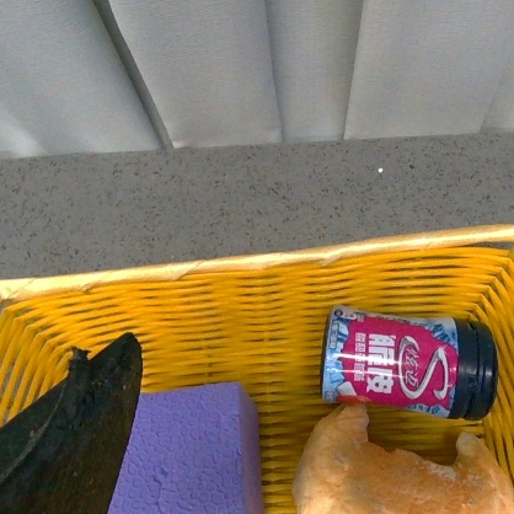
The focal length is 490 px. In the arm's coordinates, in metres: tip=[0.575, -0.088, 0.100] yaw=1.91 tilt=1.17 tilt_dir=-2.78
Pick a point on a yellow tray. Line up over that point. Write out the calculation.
Yellow tray: pixel (212, 316)
Where the gripper would land: (335, 490)
Offset right in the picture: about -0.061 m
Offset up in the picture: about 0.088 m
Picture right, in the arm's axes = (cos(yaw), sin(yaw)) = (cos(1.91), sin(1.91)) = (-0.333, 0.943)
Picture up, in the arm's axes = (-sin(yaw), cos(yaw)) = (-0.943, -0.333)
Move = offset right * picture right + offset up * picture up = -0.061 * (-0.333, 0.943) + 0.088 * (-0.943, -0.333) = (-0.063, -0.087) m
Target = tip + move = (0.575, -0.088) + (-0.063, -0.087) = (0.512, -0.175) m
Length of the move = sqrt((-0.063)^2 + (-0.087)^2) = 0.107 m
Lined up to begin with (within 0.02 m)? 0.107 >= 0.02, so no
